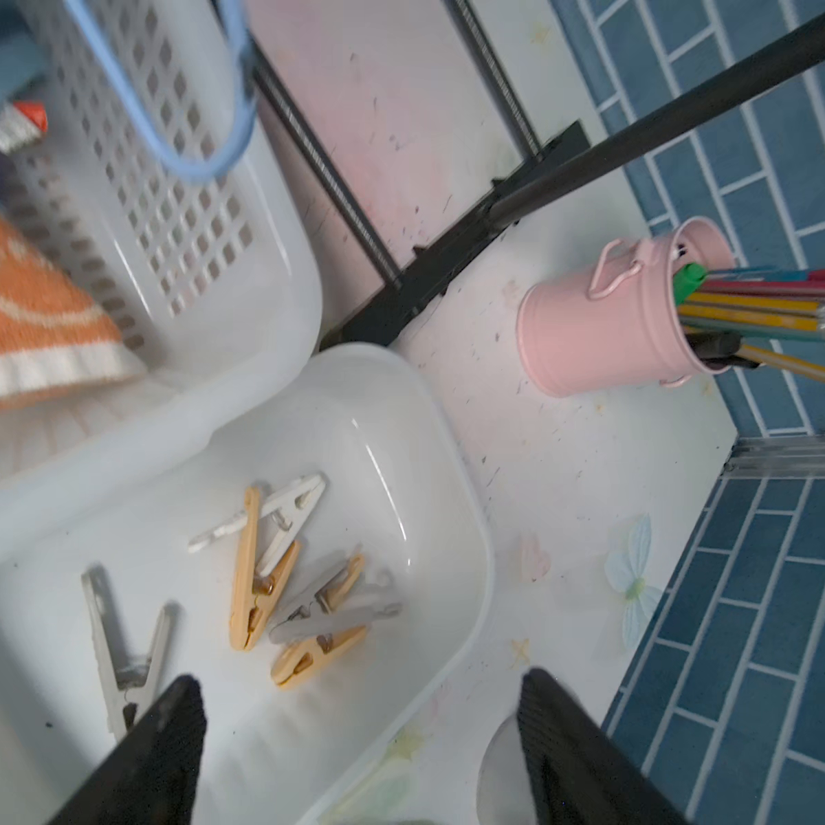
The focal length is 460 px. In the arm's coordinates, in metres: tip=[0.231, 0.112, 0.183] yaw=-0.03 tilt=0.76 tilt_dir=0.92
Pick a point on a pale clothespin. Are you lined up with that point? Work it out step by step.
Pale clothespin: pixel (258, 591)
Where the gripper would land if lowered vertically: (198, 571)
Gap right in the image ≈ 0.029 m
Gap up in the image ≈ -0.010 m
Image right, in the arm's axes = (cos(yaw), sin(yaw)) = (cos(-0.03), sin(-0.03)) = (1.000, -0.030)
Image up, in the arm's axes = (-sin(yaw), cos(yaw)) = (0.030, 1.000)
Move = gap right × image right + gap up × image up = 0.029 × (1.000, -0.030) + (-0.010) × (0.030, 1.000) = (0.029, -0.011) m
Target = tip + move = (0.231, 0.112) + (0.029, -0.011) = (0.260, 0.101) m
Distance to move = √(0.029² + (-0.011)²) = 0.031 m
Lined up (within 0.02 m)? 0.031 ≥ 0.02, so no
